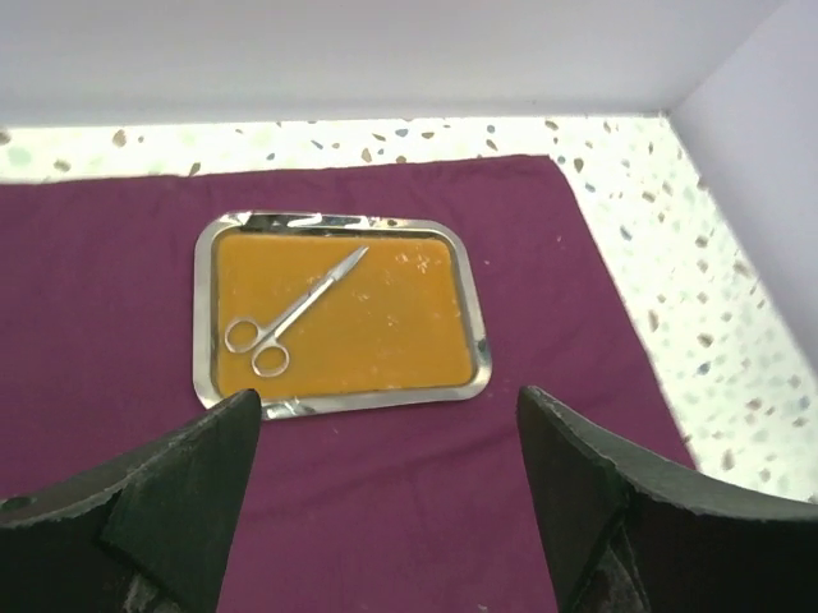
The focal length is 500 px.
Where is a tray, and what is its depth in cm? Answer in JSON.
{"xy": [396, 339], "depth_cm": 45.9}
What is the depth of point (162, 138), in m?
0.47
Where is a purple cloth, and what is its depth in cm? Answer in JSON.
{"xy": [390, 510], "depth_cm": 39.9}
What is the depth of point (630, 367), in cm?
53.2
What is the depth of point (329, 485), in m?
0.39
